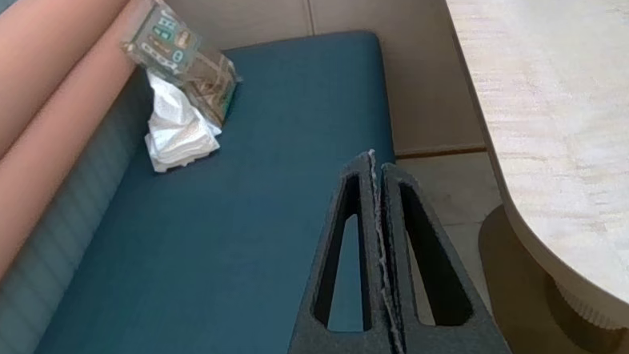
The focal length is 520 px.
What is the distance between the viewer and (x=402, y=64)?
62.50 inches

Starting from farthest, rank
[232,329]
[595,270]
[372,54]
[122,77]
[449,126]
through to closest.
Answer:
[449,126] > [372,54] > [122,77] > [232,329] > [595,270]

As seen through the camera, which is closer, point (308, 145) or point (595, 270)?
point (595, 270)

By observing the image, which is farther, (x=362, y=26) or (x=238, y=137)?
(x=362, y=26)

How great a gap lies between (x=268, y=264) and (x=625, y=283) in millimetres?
571

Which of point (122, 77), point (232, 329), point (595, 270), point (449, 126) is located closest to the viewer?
point (595, 270)

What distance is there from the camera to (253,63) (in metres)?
1.415

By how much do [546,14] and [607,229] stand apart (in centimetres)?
37.6

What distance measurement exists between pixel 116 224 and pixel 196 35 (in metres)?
0.487

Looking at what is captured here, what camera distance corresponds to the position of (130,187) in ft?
3.453

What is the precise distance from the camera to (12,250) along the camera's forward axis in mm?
682

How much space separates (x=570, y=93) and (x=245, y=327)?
0.508m

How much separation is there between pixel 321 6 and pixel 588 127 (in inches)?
45.24

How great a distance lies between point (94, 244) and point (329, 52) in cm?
77.7

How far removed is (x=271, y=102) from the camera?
4.016 ft

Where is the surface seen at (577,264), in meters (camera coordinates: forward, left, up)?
(0.337, -0.174, -0.058)

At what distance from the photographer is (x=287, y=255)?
828 mm

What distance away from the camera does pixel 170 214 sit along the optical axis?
3.152 ft

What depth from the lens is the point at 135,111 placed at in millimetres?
1171

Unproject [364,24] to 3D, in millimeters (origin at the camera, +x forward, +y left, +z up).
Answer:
(1515, -146, 441)

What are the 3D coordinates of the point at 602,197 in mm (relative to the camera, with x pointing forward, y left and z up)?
(381, -215, -15)

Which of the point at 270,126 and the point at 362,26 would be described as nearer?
the point at 270,126

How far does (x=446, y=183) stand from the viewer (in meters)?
1.595
